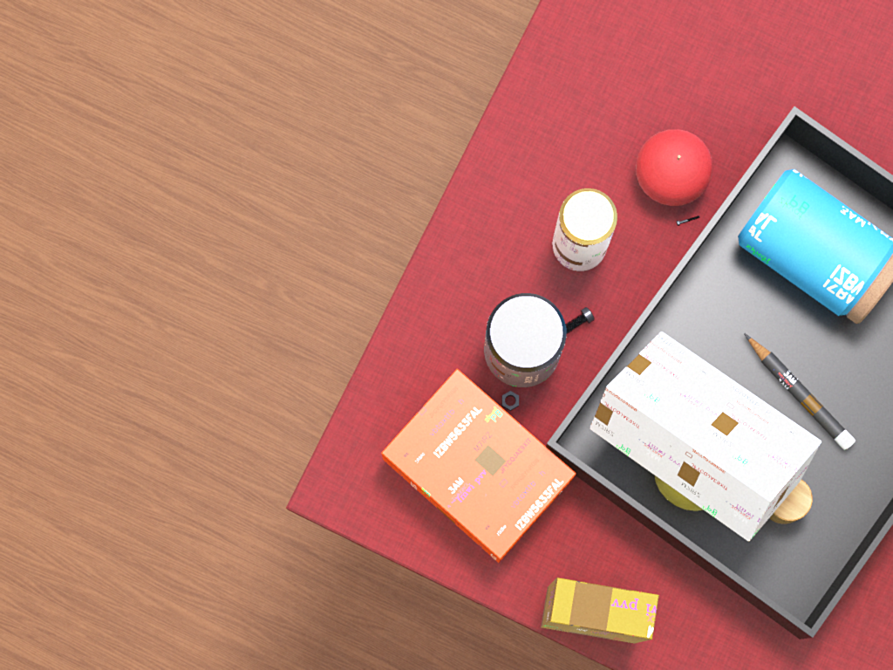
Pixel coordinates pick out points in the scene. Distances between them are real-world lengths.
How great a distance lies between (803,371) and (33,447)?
44.90 inches

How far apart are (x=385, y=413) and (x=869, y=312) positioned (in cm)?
48.0

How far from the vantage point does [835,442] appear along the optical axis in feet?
6.795

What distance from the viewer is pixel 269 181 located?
285.6 centimetres

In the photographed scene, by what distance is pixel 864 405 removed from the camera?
2077 millimetres

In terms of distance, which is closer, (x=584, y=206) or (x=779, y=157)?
(x=584, y=206)

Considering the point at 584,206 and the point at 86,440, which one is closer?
the point at 584,206

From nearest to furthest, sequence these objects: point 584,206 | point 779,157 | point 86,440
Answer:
point 584,206 → point 779,157 → point 86,440

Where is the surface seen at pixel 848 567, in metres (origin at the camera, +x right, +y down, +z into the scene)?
(0.376, 0.217, 2.016)

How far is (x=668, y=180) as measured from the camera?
6.729 feet

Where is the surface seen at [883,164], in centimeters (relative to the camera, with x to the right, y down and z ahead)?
(42.9, -16.7, 211.8)

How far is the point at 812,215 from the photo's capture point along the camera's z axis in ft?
6.618

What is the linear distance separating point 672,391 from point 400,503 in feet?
0.975

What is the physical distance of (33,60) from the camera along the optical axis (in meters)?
2.882

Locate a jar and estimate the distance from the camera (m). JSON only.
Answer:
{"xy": [821, 246], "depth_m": 2.013}

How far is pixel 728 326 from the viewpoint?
2089 mm

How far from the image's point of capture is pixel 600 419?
1.961m

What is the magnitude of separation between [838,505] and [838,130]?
1.213 ft
